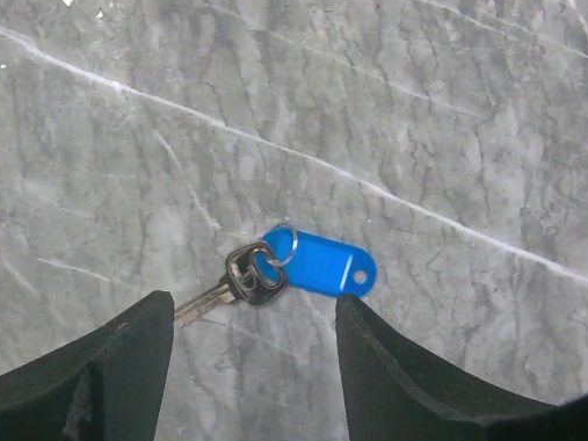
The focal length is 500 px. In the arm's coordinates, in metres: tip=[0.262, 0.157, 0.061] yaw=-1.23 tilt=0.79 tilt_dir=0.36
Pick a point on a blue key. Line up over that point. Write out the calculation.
Blue key: pixel (331, 268)
Going straight down, the gripper lands at: (258, 277)
Error right in the image ~ 0.028 m
Error up in the image ~ 0.004 m
Image right, in the arm's axes = (cos(yaw), sin(yaw)) = (cos(-1.23), sin(-1.23)) = (0.334, -0.942)
Image up, in the arm's axes = (-sin(yaw), cos(yaw)) = (0.942, 0.334)
Move = error right * image right + error up * image up = 0.028 * (0.334, -0.942) + 0.004 * (0.942, 0.334) = (0.013, -0.025) m
Target = tip + move = (0.262, 0.157) + (0.013, -0.025) = (0.275, 0.132) m
Length of the move = sqrt(0.013**2 + (-0.025)**2) = 0.028 m
Already lined up (within 0.02 m)? 0.028 >= 0.02, so no
